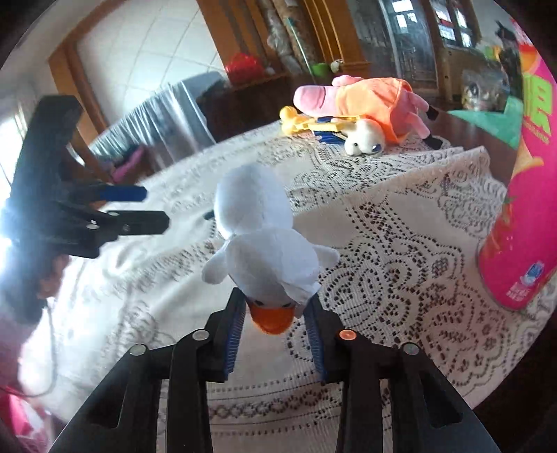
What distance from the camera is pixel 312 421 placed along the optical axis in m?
0.084

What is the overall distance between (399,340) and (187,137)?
1.387 metres

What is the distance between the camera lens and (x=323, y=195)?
0.219m

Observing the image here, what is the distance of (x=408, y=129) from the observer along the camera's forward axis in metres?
0.235

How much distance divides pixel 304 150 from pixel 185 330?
11.61 inches

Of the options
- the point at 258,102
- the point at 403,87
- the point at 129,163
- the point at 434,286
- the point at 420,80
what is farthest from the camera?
the point at 420,80

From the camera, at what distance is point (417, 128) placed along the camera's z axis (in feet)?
0.755

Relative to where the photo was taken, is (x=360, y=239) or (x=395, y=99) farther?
(x=395, y=99)

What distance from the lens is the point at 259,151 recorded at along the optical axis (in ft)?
1.195

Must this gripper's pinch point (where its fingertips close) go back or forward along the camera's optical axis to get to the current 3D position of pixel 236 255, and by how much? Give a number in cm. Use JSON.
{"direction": "back", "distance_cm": 3.1}

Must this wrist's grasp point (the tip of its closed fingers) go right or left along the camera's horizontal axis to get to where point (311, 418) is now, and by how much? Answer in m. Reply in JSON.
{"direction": "right", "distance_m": 0.019}

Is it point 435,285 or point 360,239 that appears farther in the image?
point 360,239

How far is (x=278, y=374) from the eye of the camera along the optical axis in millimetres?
110

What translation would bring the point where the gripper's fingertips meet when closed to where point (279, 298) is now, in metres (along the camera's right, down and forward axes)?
(0.001, -0.009, -0.032)

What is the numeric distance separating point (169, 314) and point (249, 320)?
0.079m

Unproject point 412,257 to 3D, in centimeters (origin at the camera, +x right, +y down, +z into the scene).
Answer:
(10.3, 1.5, 13.6)

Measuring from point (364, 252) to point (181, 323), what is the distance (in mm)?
156

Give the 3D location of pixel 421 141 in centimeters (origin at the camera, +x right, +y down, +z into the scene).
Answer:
(22.9, -15.1, 25.3)

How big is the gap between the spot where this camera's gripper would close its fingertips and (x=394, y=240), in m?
0.104

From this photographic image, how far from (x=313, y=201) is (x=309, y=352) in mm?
147

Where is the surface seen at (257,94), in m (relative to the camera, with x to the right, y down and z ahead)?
(-0.163, -1.358, 1.704)

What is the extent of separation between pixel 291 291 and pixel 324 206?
131mm

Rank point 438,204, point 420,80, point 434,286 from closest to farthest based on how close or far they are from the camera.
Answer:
point 434,286 < point 438,204 < point 420,80

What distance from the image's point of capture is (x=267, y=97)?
5.695 ft

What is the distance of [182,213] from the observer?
28.4 cm

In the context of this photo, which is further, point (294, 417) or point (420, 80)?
point (420, 80)

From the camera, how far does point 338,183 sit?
0.747ft
